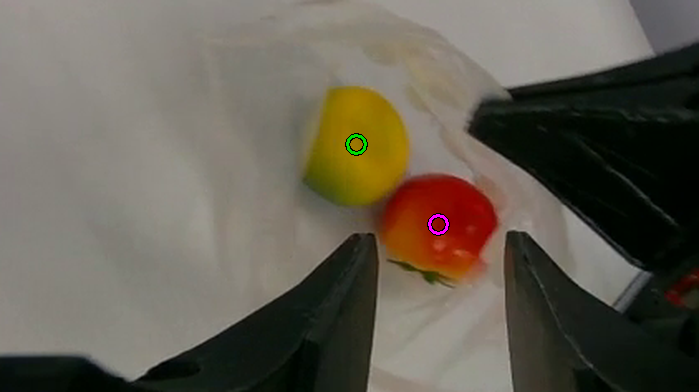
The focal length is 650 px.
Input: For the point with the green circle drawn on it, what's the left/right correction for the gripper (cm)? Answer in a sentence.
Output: The sideways correction needed to align the end effector with the point with the green circle drawn on it is 4.8 cm to the left.
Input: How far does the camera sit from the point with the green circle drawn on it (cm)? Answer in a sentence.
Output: The distance between the camera and the point with the green circle drawn on it comes out to 38.4 cm.
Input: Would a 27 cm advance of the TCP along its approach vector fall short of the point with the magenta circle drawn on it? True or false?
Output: false
